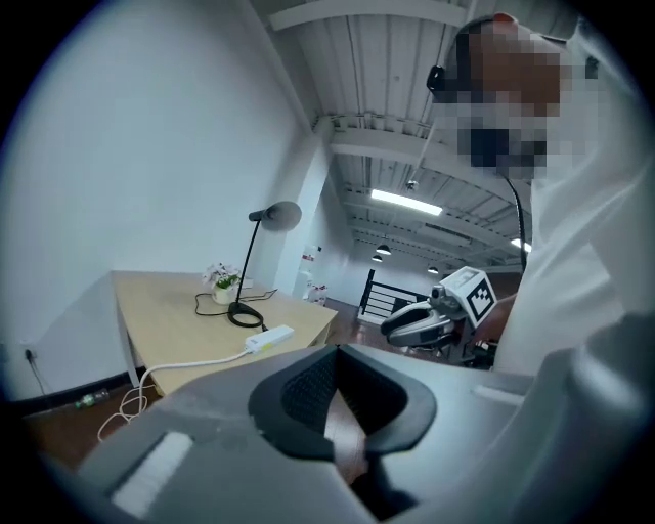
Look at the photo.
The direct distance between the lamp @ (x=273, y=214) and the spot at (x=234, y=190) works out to 77 centimetres.
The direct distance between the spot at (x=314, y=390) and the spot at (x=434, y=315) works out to 23 centimetres.
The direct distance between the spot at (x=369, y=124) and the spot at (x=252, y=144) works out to 144 centimetres.
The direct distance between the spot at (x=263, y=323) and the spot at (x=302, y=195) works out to 128 centimetres.
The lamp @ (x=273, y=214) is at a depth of 55 centimetres.
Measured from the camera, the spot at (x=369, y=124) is 148 centimetres away.
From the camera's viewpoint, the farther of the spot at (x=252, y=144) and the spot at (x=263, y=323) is the spot at (x=252, y=144).
